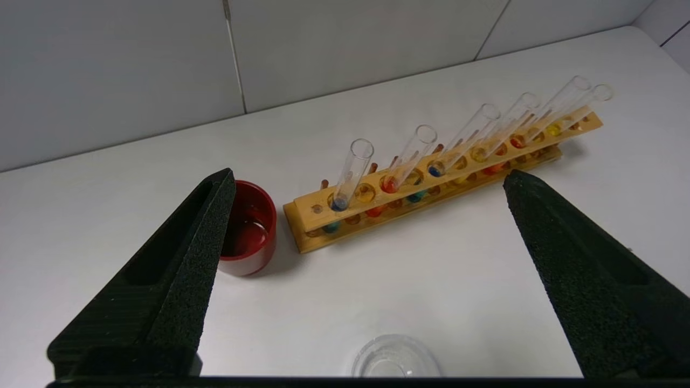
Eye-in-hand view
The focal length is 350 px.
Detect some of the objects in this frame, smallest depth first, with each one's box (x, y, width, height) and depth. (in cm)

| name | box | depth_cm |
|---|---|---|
| glass test tube | [381, 124, 56, 69] | 28.5 |
| wooden test tube rack | [283, 112, 319, 141] | 34.0 |
| clear glass container | [351, 334, 90, 44] | 37.3 |
| red cup | [218, 180, 59, 96] | 40.9 |

